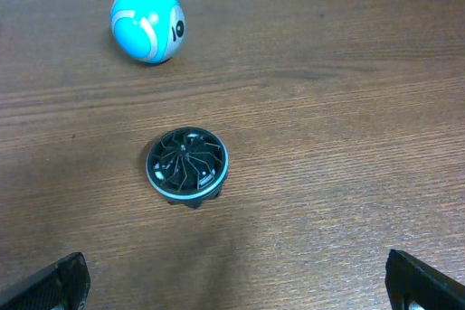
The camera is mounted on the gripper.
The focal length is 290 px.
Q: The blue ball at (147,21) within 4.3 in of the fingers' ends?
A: no
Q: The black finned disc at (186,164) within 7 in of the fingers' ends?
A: yes
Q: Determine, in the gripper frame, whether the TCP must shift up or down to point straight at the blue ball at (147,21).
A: up
